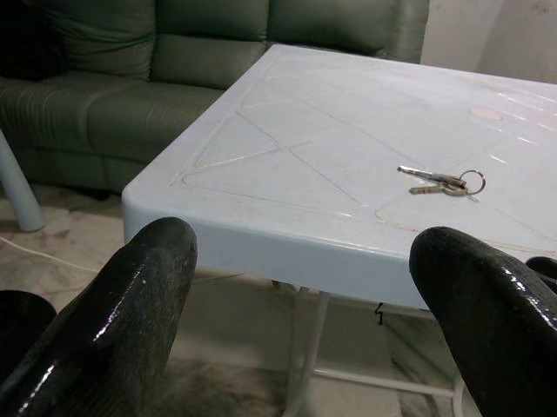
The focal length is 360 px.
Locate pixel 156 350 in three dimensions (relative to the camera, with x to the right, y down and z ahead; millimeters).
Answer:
(-27, 29, 74)

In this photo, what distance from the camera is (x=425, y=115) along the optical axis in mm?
520

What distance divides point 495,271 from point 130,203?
0.220 m

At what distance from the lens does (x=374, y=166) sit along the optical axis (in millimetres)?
341

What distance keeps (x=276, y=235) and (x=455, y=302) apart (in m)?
0.160

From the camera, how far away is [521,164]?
0.399 m

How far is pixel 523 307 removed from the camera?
64mm

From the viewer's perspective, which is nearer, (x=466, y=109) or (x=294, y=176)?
(x=294, y=176)

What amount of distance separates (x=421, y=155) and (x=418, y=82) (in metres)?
0.411

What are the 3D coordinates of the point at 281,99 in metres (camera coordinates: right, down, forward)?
(-0.002, -0.156, 0.489)

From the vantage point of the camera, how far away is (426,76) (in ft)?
2.599

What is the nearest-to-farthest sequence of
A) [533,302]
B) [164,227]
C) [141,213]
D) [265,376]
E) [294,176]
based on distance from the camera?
[533,302] → [164,227] → [141,213] → [294,176] → [265,376]

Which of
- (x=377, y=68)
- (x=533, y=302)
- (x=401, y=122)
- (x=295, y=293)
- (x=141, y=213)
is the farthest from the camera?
(x=295, y=293)

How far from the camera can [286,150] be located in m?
0.345

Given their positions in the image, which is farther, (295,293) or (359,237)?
(295,293)

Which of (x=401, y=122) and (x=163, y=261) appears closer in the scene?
(x=163, y=261)

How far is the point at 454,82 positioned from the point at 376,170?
57.0cm

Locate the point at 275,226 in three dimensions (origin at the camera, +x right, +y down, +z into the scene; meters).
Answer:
(-0.005, 0.010, 0.239)

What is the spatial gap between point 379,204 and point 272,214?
91 mm

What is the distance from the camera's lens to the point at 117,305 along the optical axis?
0.200 ft

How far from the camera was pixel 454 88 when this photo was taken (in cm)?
71.9

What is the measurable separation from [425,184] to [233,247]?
0.189 metres

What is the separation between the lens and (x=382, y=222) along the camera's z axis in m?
0.262
